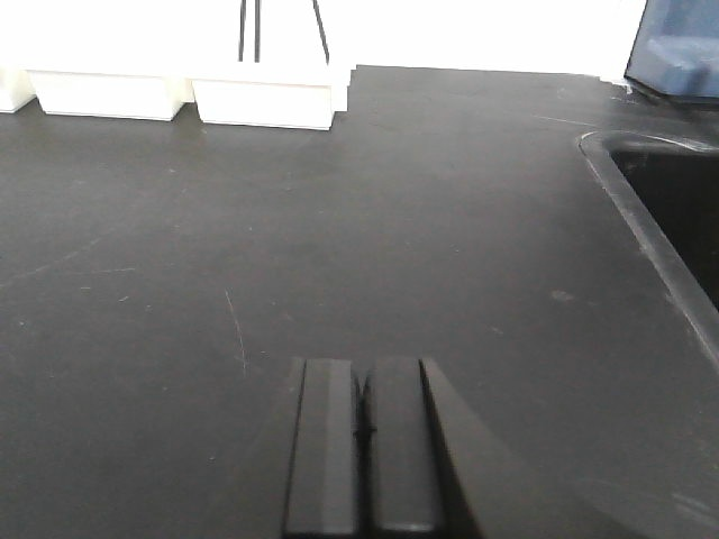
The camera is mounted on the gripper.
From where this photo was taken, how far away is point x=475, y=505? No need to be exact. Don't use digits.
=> seven centimetres
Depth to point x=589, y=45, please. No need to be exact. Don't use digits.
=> seventy-three centimetres
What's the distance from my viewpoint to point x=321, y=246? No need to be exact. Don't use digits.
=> forty centimetres
